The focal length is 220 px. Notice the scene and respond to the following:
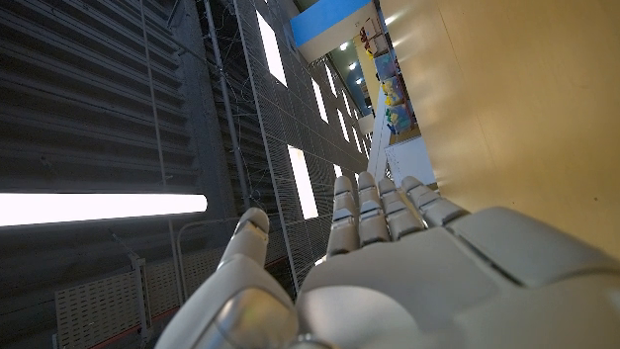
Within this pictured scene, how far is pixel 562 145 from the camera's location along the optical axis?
233 mm

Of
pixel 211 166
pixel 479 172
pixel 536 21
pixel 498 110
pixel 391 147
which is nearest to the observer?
pixel 536 21

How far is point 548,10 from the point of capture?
20.7cm

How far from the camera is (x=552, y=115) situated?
0.767 ft

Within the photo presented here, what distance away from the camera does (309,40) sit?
552.5cm

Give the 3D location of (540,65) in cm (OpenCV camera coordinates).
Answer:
(24.3, -10.5, 23.3)

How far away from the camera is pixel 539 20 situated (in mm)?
219

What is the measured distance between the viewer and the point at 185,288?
167.1cm

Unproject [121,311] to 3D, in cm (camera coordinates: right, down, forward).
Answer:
(-113.5, 76.2, 130.2)

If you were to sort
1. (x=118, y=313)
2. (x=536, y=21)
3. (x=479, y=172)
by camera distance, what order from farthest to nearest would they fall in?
(x=118, y=313) → (x=479, y=172) → (x=536, y=21)

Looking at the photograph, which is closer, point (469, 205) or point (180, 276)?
point (469, 205)

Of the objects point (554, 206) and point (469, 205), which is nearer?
point (554, 206)

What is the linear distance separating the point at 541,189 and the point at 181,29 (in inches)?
177.50

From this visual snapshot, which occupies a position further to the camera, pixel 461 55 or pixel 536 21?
pixel 461 55

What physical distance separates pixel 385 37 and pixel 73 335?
600.5 centimetres

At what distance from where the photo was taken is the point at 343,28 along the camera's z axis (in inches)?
215.92

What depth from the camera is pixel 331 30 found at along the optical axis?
5442mm

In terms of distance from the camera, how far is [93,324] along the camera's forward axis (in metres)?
1.179

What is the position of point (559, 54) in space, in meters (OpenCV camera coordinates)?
(0.232, -0.102, 0.206)

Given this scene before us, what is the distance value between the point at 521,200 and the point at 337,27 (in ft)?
19.817

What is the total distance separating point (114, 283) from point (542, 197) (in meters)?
1.904

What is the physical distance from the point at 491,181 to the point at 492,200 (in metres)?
0.049

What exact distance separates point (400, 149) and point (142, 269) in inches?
174.53
